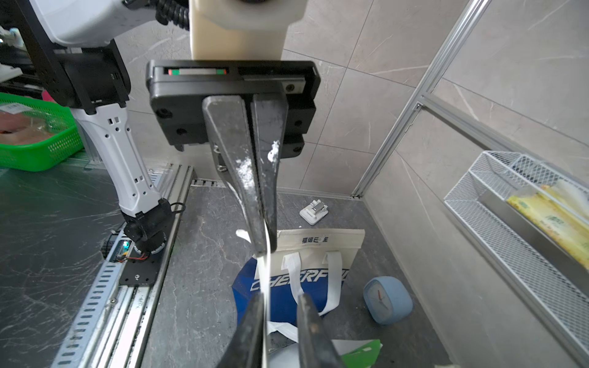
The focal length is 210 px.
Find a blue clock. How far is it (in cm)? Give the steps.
Position in the image: (389, 303)
Edges: (368, 308), (406, 289)
Size in the image = sqrt((406 - 368)^2 + (308 - 289)^2) = 42 px
Actual size ≈ 10.6 cm
Distance = focal length * actual size / size in the image = 210 * 10.6 / 42 = 53.0 cm
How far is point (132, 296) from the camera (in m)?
0.439
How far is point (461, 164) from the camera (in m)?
0.567
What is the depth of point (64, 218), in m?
0.509
